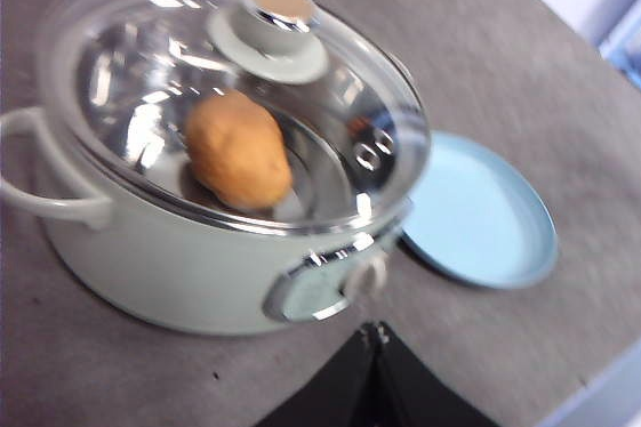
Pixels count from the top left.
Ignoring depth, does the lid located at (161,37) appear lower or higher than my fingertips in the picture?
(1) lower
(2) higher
2
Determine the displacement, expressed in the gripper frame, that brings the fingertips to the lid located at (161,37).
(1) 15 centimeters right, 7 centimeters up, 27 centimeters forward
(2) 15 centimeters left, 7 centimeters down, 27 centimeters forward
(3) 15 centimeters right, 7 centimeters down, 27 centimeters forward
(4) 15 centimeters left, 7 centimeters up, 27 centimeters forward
4
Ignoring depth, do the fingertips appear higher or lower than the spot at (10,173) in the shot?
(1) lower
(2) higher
1
